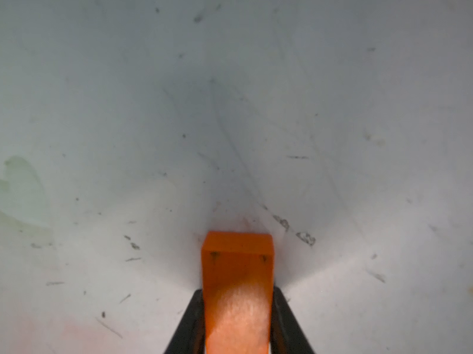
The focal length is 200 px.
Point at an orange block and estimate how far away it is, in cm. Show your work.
Location: (236, 256)
Opposite edges: (203, 292), (272, 292)
Size in the image = 272 - 203 = 69 px
Physical size ≈ 2.7 cm
Distance from the camera = focal length · physical size / size in the image = 200 · 2.7 / 69 = 7.8 cm
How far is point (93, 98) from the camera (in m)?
0.081
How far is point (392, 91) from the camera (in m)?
0.069
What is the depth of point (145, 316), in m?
0.110
